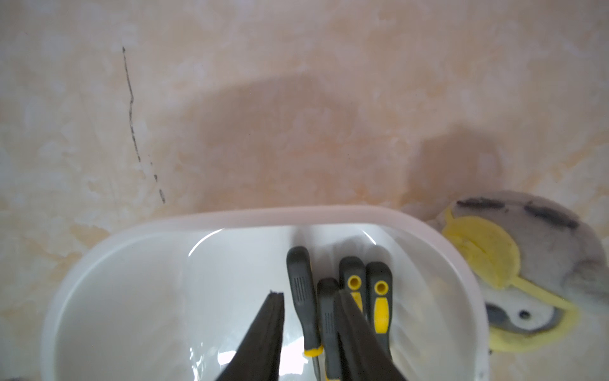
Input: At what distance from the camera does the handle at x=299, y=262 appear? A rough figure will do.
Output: 13 cm
